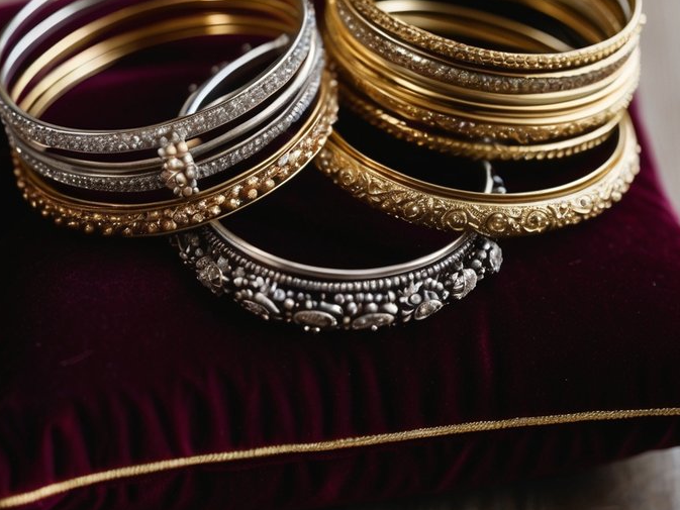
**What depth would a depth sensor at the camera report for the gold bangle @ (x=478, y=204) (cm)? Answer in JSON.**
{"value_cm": 36.6}

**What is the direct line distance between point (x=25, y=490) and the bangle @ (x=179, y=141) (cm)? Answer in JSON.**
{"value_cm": 7.4}

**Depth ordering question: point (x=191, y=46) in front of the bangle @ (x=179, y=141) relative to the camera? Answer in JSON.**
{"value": false}

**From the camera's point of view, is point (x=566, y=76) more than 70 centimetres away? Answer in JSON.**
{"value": false}

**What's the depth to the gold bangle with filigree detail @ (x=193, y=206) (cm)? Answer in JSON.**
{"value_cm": 35.9}

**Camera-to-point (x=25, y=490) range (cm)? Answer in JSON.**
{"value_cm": 33.4}

